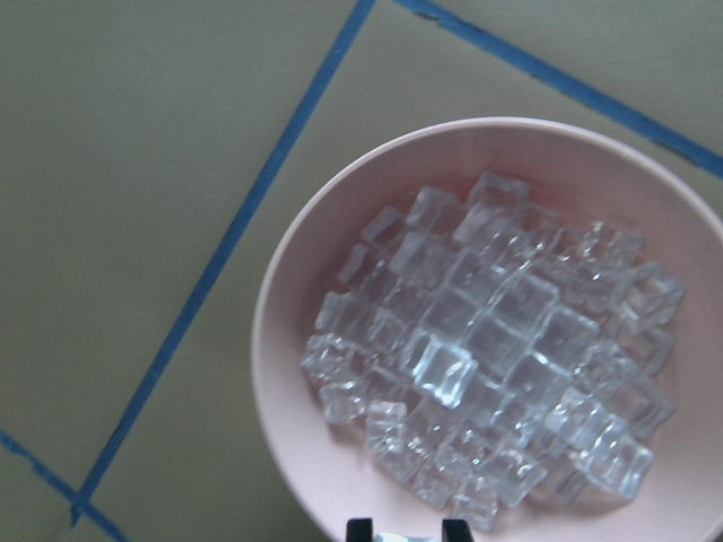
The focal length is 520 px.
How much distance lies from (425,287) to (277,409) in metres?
0.091

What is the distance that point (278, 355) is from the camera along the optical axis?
245 millimetres

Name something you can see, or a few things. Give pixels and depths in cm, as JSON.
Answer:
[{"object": "ice", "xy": [444, 373], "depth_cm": 25.7}, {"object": "pink bowl", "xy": [282, 338], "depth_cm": 24.8}]

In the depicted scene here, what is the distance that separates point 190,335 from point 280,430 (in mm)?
136

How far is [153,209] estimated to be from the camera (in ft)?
1.144

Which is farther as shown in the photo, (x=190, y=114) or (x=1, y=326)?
(x=1, y=326)

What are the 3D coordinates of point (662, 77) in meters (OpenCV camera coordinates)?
(0.161, -0.103, 0.279)

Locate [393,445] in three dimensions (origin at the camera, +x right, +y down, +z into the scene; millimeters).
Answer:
(16, 90, 266)

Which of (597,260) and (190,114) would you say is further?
(190,114)

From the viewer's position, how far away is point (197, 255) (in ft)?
1.125

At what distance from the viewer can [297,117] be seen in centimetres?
32.5

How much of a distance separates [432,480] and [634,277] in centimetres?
13.9

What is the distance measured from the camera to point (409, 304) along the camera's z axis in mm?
261

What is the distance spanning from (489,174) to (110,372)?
11.17 inches

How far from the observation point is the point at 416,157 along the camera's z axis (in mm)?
228

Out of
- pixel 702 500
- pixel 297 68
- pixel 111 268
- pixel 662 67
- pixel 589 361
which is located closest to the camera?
pixel 702 500

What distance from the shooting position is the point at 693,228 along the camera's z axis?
201mm

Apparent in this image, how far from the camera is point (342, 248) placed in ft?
0.881
